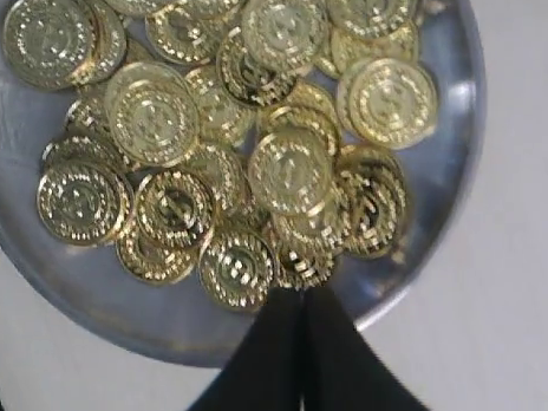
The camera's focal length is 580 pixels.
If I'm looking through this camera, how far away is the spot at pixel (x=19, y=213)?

Approximately 23.6 cm.

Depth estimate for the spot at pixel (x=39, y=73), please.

Approximately 23.0 cm.

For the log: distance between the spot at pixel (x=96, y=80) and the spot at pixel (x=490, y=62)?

Approximately 15.7 cm.

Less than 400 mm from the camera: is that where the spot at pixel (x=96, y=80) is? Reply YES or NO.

YES.

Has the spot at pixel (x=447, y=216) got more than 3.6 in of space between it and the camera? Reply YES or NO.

YES.

